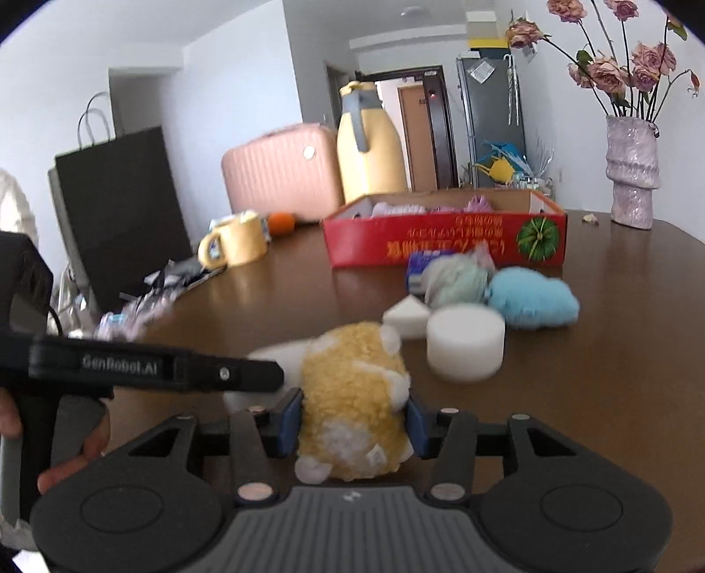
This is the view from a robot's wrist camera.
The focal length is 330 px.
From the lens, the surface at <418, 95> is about 412.6 centimeters away.
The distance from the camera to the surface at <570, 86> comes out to 107.2 centimeters.
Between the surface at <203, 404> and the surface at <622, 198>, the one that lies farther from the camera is the surface at <622, 198>.
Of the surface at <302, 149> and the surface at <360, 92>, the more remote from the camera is the surface at <302, 149>.
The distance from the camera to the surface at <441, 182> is 445.1 centimeters.
